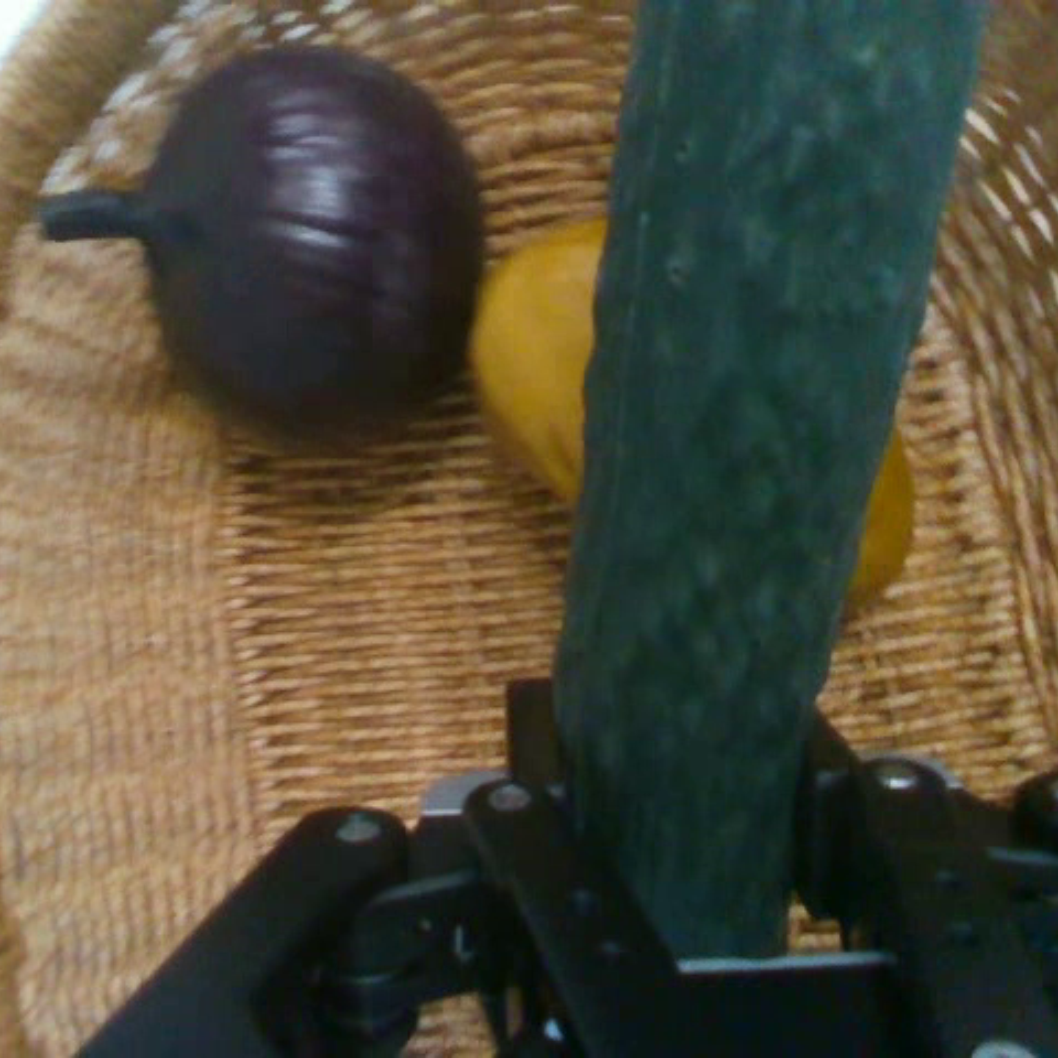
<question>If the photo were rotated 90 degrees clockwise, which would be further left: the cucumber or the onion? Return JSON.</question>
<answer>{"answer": "the cucumber"}</answer>
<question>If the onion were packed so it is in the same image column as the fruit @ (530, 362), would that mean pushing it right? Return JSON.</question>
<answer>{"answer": "yes"}</answer>
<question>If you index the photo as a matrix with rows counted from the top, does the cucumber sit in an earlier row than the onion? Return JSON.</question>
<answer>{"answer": "no"}</answer>
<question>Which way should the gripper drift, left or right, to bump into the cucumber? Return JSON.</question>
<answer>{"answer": "right"}</answer>
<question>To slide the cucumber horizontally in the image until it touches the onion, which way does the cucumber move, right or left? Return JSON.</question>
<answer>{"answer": "left"}</answer>
